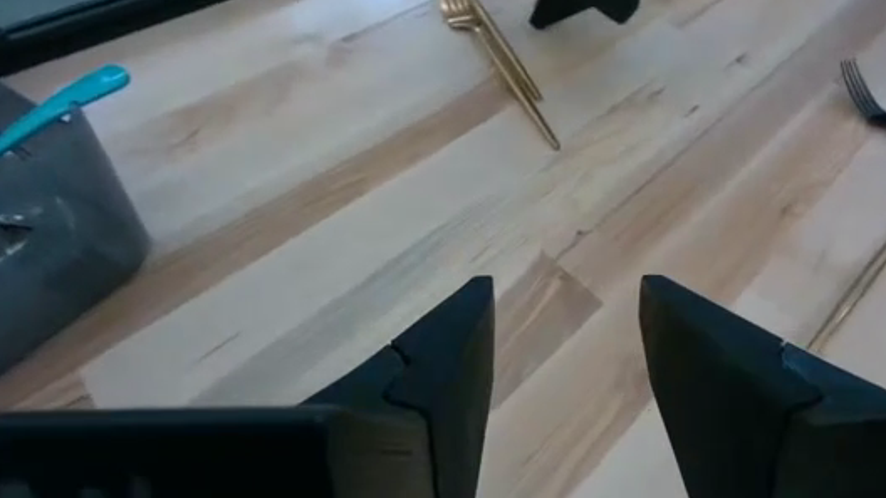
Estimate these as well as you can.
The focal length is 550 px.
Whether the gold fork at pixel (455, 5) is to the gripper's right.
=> no
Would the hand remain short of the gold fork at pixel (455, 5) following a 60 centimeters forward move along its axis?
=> no
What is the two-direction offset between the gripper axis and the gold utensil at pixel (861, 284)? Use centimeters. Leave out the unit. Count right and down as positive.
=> 17, 8
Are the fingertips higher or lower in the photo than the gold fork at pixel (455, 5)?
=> lower
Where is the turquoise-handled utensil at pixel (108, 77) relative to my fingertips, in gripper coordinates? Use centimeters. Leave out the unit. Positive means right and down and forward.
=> -18, -3, 13
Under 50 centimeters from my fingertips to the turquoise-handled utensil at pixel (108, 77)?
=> yes
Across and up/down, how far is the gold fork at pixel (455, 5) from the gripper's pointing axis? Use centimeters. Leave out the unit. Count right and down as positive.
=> -6, -6
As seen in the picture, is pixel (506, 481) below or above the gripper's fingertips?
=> below
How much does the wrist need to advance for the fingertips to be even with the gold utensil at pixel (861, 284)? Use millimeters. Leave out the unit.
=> 154
